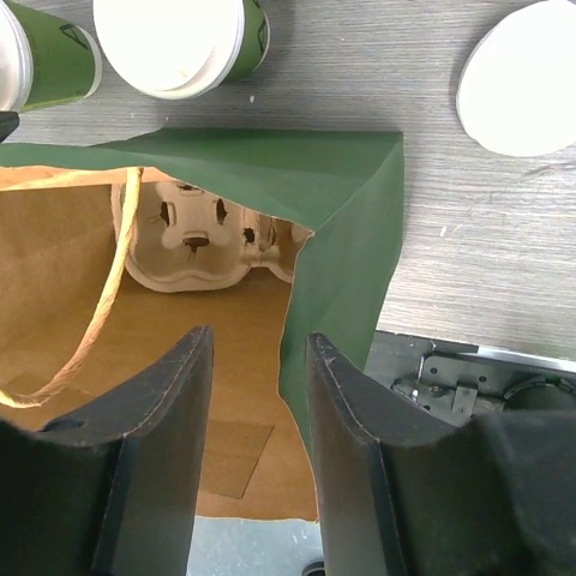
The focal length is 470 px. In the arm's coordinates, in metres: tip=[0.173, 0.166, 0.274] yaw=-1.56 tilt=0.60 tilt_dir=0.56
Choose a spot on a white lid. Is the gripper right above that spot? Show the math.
White lid: at (540, 78)
Going straight down, the gripper lands at: (371, 199)
Gap right in the image ≈ 0.102 m
Gap up in the image ≈ 0.088 m
Image right, in the arm's axes = (cos(yaw), sin(yaw)) = (cos(-1.56), sin(-1.56)) = (0.011, -1.000)
Image up, in the arm's axes = (-sin(yaw), cos(yaw)) = (1.000, 0.011)
Move = gap right * image right + gap up * image up = 0.102 * (0.011, -1.000) + 0.088 * (1.000, 0.011) = (0.089, -0.101) m
New position = tip + move = (0.173, 0.166) + (0.089, -0.101) = (0.262, 0.065) m
Length of the move = sqrt(0.089^2 + (-0.101)^2) = 0.135 m
Lined up (within 0.02 m)? 0.135 >= 0.02, so no
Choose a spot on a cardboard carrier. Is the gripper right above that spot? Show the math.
Cardboard carrier: at (262, 237)
Going straight down, the gripper lands at: (371, 199)
Gap right in the image ≈ -0.070 m
Gap up in the image ≈ -0.022 m
Image right, in the arm's axes = (cos(yaw), sin(yaw)) = (cos(-1.56), sin(-1.56)) = (0.011, -1.000)
Image up, in the arm's axes = (-sin(yaw), cos(yaw)) = (1.000, 0.011)
Move = gap right * image right + gap up * image up = -0.070 * (0.011, -1.000) + (-0.022) * (1.000, 0.011) = (-0.023, 0.070) m
New position = tip + move = (0.173, 0.166) + (-0.023, 0.070) = (0.150, 0.236) m
Length of the move = sqrt((-0.023)^2 + 0.070^2) = 0.074 m
Lined up (within 0.02 m)? 0.074 >= 0.02, so no
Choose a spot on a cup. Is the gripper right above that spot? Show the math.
Cup: at (39, 60)
Going straight down, the gripper lands at: (371, 199)
Gap right in the image ≈ -0.231 m
Gap up in the image ≈ 0.100 m
Image right, in the arm's axes = (cos(yaw), sin(yaw)) = (cos(-1.56), sin(-1.56)) = (0.011, -1.000)
Image up, in the arm's axes = (-sin(yaw), cos(yaw)) = (1.000, 0.011)
Move = gap right * image right + gap up * image up = -0.231 * (0.011, -1.000) + 0.100 * (1.000, 0.011) = (0.097, 0.232) m
New position = tip + move = (0.173, 0.166) + (0.097, 0.232) = (0.270, 0.398) m
Length of the move = sqrt(0.097^2 + 0.232^2) = 0.251 m
Lined up (within 0.02 m)? 0.251 >= 0.02, so no
